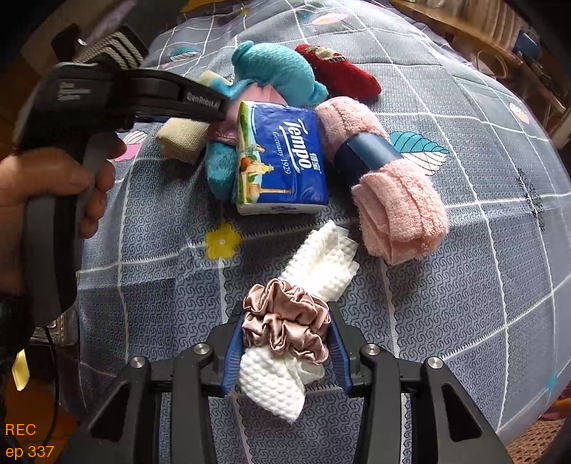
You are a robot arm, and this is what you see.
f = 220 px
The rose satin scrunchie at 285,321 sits 100 mm from the camera.
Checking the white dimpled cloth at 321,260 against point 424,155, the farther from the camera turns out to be point 424,155.
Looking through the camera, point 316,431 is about 104 mm away.
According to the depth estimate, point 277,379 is 93 mm from the camera.
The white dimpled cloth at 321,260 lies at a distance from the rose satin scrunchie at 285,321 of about 42 mm.
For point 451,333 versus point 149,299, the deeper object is point 149,299.
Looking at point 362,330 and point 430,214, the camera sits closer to point 430,214.
